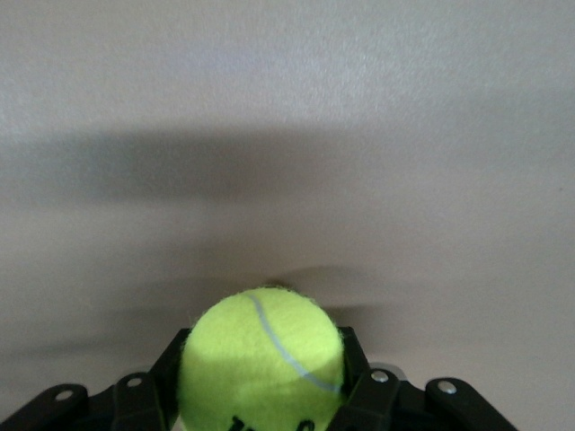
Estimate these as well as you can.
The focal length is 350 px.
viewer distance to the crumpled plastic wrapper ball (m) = No crumpled plastic wrapper ball visible.
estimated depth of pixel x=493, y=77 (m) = 0.137
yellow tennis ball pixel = x=260, y=358
